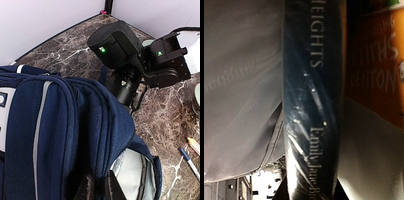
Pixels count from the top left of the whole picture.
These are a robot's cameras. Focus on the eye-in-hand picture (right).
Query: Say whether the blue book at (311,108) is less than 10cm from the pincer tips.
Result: Yep.
